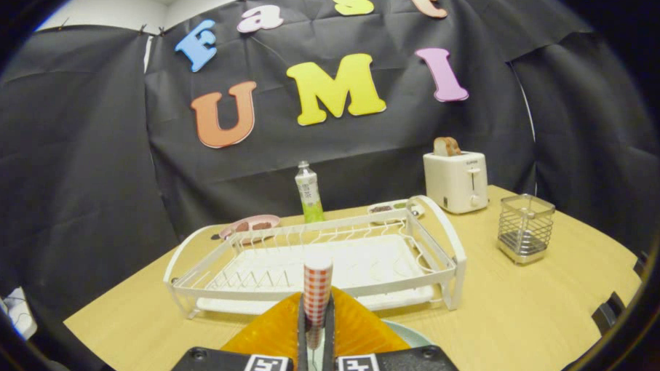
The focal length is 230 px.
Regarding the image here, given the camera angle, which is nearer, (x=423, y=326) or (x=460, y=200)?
(x=423, y=326)

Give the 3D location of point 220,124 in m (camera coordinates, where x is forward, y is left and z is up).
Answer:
(0.867, 0.446, 0.296)

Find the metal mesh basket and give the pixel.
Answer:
[526,227]

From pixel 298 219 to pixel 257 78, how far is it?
0.68m

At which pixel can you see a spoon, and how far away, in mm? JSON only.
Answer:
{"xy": [317, 281], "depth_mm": 99}

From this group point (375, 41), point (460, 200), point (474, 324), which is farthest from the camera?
point (375, 41)

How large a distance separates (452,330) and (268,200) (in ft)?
2.72

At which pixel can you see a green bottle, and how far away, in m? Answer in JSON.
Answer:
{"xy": [308, 193], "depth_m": 0.634}

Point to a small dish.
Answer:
(388, 208)

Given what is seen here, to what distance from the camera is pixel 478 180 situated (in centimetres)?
50.8

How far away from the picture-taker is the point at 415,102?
83.1cm

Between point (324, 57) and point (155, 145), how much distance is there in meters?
0.87

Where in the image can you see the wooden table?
[522, 325]

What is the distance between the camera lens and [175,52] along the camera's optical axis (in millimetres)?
795

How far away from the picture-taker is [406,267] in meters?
0.34

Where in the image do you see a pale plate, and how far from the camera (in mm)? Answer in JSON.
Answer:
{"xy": [415, 334], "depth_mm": 171}

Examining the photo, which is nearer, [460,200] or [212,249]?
[460,200]

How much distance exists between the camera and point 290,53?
2.717ft

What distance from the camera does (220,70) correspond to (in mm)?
832

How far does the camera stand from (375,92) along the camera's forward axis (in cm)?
84.6

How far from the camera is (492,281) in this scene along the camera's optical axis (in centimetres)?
24.8

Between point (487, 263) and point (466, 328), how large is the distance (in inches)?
6.60

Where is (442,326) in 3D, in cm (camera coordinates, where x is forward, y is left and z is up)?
(19.4, -13.0, -17.9)
